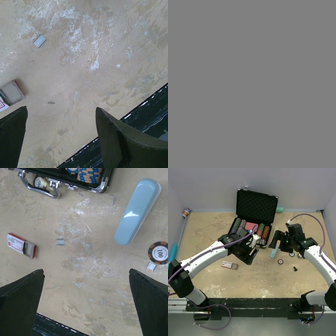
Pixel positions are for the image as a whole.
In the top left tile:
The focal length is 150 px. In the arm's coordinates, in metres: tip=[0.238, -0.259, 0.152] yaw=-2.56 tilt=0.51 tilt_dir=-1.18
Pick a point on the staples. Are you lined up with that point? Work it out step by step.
Staples: pixel (39, 41)
Spot straight below the gripper: (56, 72)
Offset right in the image ≈ -0.028 m
Offset up in the image ≈ 0.058 m
Image right, in the arm's axes = (cos(yaw), sin(yaw)) = (cos(-2.56), sin(-2.56)) = (-0.836, -0.549)
Image up, in the arm's axes = (-sin(yaw), cos(yaw)) = (0.549, -0.836)
Move = offset right × image right + offset up × image up = -0.028 × (-0.836, -0.549) + 0.058 × (0.549, -0.836) = (0.055, -0.033) m
Goal = tip + move = (0.238, -0.259) + (0.055, -0.033) = (0.293, -0.292) m
Length of the move = √(0.055² + (-0.033)²) = 0.064 m
Lined up (within 0.02 m)? 0.064 ≥ 0.02, so no
